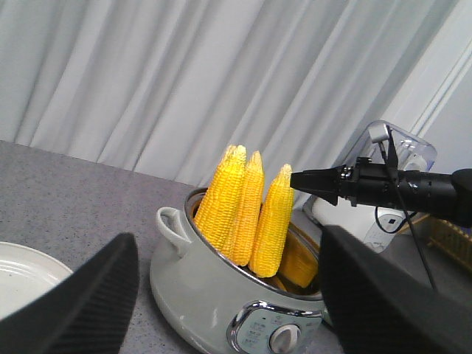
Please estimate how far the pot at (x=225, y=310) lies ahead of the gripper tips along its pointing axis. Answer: approx. 8.7 in
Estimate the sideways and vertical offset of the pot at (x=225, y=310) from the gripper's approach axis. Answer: 0.1 in to the right; 9.2 in down
